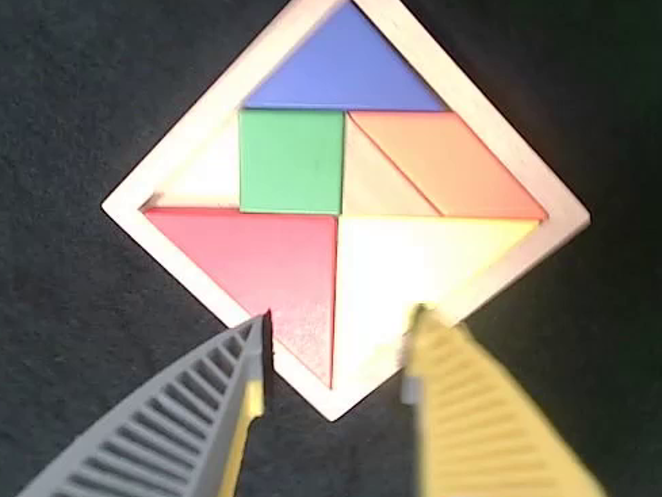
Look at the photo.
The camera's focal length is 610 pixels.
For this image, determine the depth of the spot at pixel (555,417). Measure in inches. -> The scene depth at the spot at pixel (555,417) is 10 inches.
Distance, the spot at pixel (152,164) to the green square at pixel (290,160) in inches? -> Taking depth into account, the spot at pixel (152,164) and the green square at pixel (290,160) are 2 inches apart.
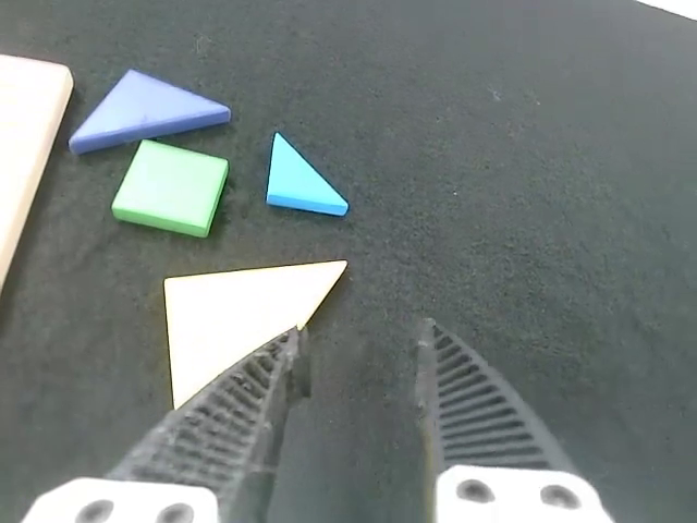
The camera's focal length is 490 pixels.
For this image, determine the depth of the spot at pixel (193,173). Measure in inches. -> The scene depth at the spot at pixel (193,173) is 8 inches.
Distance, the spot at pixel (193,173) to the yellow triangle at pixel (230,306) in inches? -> Taking depth into account, the spot at pixel (193,173) and the yellow triangle at pixel (230,306) are 2 inches apart.
